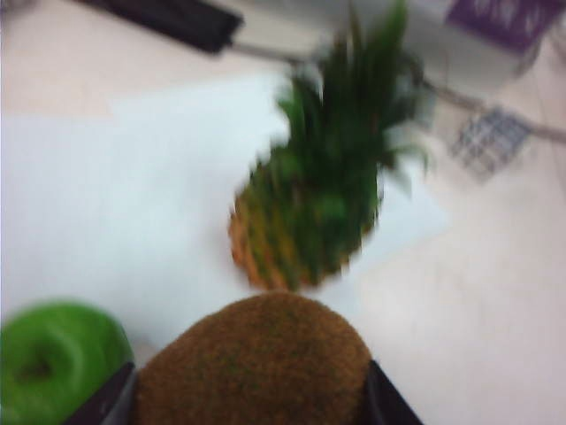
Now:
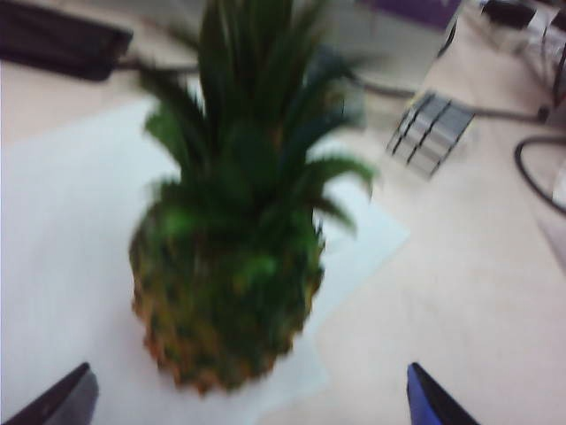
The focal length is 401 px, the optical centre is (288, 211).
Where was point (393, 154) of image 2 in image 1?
[453, 156]
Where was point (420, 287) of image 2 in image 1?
[454, 267]
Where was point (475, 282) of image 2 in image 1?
[504, 274]
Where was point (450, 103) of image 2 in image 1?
[513, 118]
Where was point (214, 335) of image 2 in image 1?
[294, 243]
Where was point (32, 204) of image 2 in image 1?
[160, 142]
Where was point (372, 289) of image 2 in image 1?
[412, 259]
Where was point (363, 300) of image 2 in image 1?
[402, 266]
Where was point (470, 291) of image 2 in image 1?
[497, 280]
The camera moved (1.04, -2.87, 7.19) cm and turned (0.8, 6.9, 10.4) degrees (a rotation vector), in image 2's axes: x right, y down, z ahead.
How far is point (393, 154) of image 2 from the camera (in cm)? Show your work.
Same point in image 1: (453, 156)
Lens distortion: small
Corrected for the turn = (453, 156) rotated by (-0.8, -6.9, -10.4) degrees = (387, 140)
Disparity in y = 140 - 154 = -14 px
Pixels from centre = 140 - 211 = -71 px
Depth = (focal length * move down - pixels from centre * move ahead) / disparity = (401 * (-2.87) - (-71) * 7.19) / (-14) = (-1150.87 - (-510.49)) / (-14) = -640.38 / (-14) = 45.7 cm
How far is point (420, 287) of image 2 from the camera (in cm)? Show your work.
Same point in image 1: (454, 267)
Lens distortion: small
Corrected for the turn = (454, 267) rotated by (-0.8, -6.9, -10.4) degrees = (408, 245)
Disparity in y = 245 - 287 = -42 px
Pixels from centre = 245 - 211 = 34 px
Depth = (focal length * move down - pixels from centre * move ahead) / disparity = (401 * (-2.87) - 34 * 7.19) / (-42) = (-1150.87 - 244.46) / (-42) = -1395.33 / (-42) = 33.2 cm
